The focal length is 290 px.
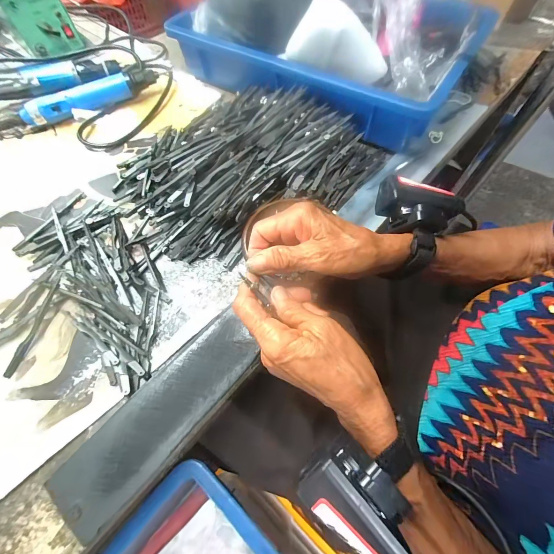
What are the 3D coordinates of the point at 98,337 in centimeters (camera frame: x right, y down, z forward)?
(-17.6, 6.0, 28.3)

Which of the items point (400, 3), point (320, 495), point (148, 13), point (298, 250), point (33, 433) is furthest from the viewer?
point (148, 13)

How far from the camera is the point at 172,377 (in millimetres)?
262

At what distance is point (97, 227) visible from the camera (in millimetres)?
349

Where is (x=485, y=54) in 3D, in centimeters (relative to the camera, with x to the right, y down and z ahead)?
(36.9, -39.3, 50.8)

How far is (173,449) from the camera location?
0.238 meters

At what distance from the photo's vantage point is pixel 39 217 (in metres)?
0.372

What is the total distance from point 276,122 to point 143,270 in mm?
244

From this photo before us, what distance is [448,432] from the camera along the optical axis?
0.864 feet

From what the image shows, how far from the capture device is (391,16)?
34.5cm

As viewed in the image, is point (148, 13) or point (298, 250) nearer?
point (298, 250)

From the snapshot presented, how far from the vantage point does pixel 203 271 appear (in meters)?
0.329

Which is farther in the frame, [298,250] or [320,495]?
[298,250]

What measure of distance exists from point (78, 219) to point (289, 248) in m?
0.286

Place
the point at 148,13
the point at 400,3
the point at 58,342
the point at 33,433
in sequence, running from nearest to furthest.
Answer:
1. the point at 33,433
2. the point at 58,342
3. the point at 400,3
4. the point at 148,13

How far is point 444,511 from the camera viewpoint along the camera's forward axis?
18.4 centimetres

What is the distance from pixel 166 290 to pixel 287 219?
0.167 metres

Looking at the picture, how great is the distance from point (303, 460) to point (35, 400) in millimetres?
258

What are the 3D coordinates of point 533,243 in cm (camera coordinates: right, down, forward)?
(24.6, -3.2, 27.6)

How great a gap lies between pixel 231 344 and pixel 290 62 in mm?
366

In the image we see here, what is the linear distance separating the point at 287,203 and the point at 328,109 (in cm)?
14.4

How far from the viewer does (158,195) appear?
1.088 feet

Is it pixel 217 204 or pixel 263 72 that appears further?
pixel 263 72
